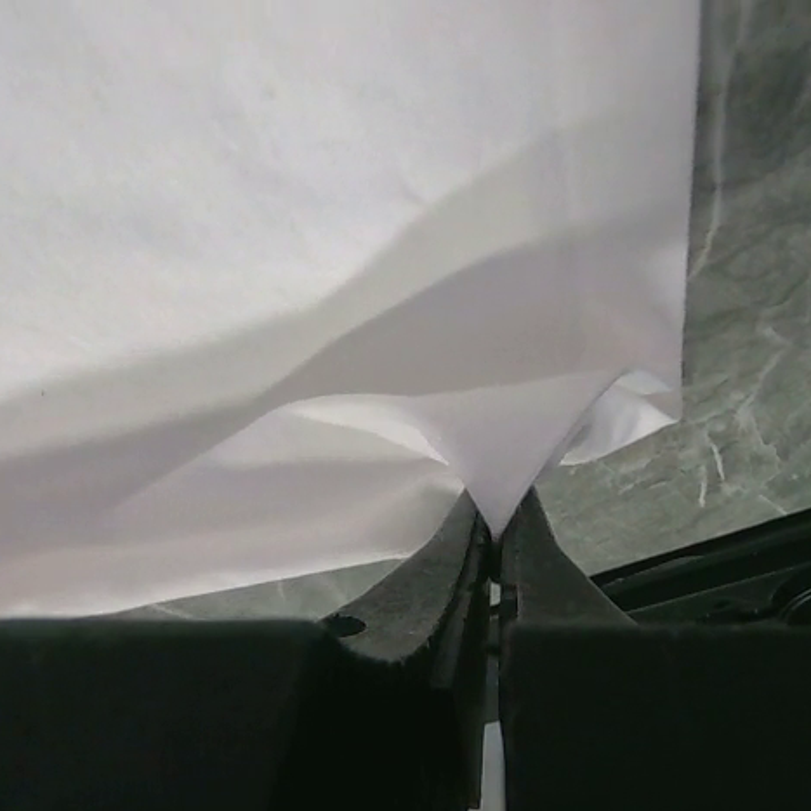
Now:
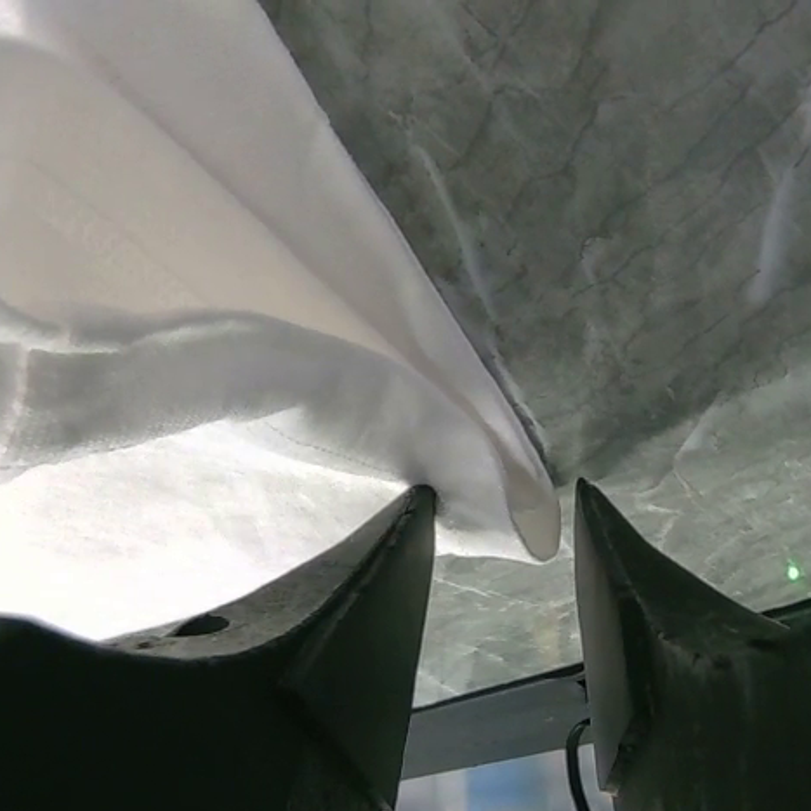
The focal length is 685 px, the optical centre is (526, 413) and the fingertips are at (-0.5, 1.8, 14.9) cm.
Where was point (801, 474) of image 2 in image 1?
out of view
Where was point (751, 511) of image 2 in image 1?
out of view
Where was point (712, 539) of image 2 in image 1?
[803, 389]
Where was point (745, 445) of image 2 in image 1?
out of view
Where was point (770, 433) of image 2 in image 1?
out of view
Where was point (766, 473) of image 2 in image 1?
out of view
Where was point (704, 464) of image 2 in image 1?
out of view
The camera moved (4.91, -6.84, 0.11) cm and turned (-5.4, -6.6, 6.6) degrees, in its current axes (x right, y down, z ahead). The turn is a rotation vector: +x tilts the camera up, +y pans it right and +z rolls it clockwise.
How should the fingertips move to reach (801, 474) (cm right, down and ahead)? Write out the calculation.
Same point in image 1: out of view, so can't triangulate
Depth ~ 15.5 cm
Right of the camera = (x - centre x) * depth / focal length = (801 - 526) * 15.5 / 685 = 6.2 cm
Down from the camera = (y - centre y) * depth / focal length = (474 - 413) * 15.5 / 685 = 1.4 cm
From the fingertips = (right, down, depth) - fingertips = (6.2, 1.4, 15.5) - (-0.5, 1.8, 14.9) = (6.7, -0.4, 0.6) cm
If I closed now, would that point be between the fingertips? no
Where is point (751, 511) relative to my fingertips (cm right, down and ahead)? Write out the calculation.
Same point in image 1: out of view, so can't triangulate
Depth ~ 16.9 cm
Right of the camera = (x - centre x) * depth / focal length = (751 - 526) * 16.9 / 685 = 5.6 cm
Down from the camera = (y - centre y) * depth / focal length = (511 - 413) * 16.9 / 685 = 2.4 cm
From the fingertips = (right, down, depth) - fingertips = (5.6, 2.4, 16.9) - (-0.5, 1.8, 14.9) = (6.1, 0.6, 2.0) cm
If I closed now, would that point be between the fingertips? no
